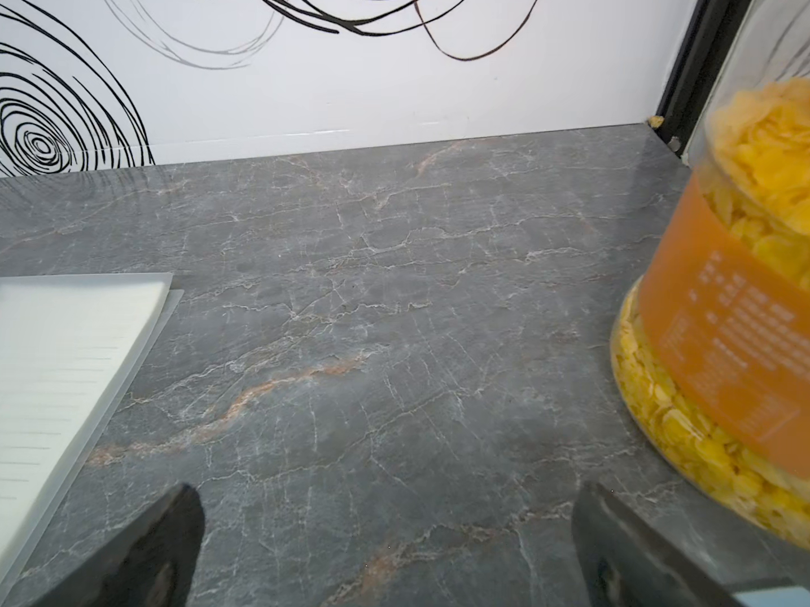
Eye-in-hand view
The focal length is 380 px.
Q: Given the gripper's current pointing direction, how far ahead of the fingertips is the jar at pixel (796, 330) (centimetres)? Number only.
A: 2.9
Q: pointing at the jar at pixel (796, 330): required horizontal and vertical move
[centimetres] Number only. Use signs: + is right and down.
A: 11.5, -2.9
